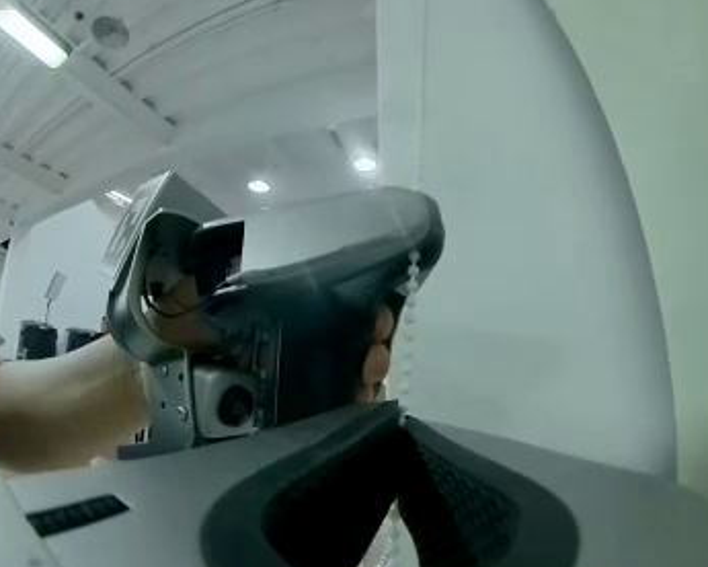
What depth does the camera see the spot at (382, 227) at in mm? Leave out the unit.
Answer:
110
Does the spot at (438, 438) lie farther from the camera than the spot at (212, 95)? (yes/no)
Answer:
No.
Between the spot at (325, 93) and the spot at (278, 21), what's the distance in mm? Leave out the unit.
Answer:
504
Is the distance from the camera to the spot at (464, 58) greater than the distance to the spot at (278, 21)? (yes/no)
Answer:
No.
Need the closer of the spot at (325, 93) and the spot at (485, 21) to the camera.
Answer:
spot at (485, 21)
